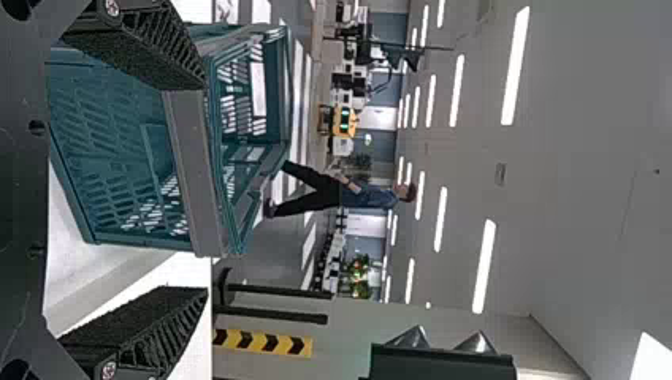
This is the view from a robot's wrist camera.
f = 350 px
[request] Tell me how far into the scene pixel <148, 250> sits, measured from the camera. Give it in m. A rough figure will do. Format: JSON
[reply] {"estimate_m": 0.5}
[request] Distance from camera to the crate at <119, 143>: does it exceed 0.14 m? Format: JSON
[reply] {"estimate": true}
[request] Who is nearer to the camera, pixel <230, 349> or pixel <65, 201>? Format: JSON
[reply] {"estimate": "pixel <65, 201>"}
